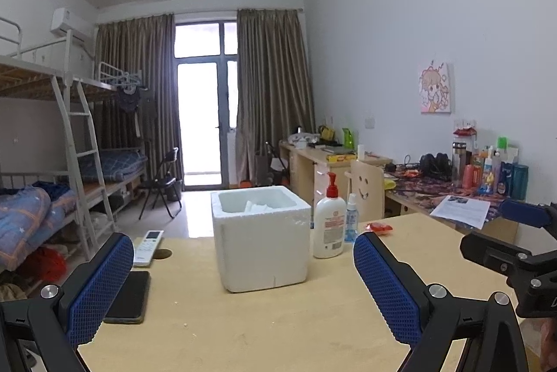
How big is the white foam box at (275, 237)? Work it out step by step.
True span ≈ 17.2 cm
Edge pixels: (214, 242), (310, 235)
Apparent span = sqrt((310 - 214)^2 + (242 - 235)^2) = 96 px
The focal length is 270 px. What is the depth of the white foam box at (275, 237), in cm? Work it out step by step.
Distance from the camera = focal length * true span / apparent span = 270 * 17.2 / 96 = 48.4 cm
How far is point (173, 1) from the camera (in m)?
3.598
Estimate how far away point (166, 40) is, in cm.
364.3
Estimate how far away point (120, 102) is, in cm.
275.9
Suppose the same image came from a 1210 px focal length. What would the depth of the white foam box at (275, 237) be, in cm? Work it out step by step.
Distance from the camera = focal length * true span / apparent span = 1210 * 17.2 / 96 = 216.8 cm
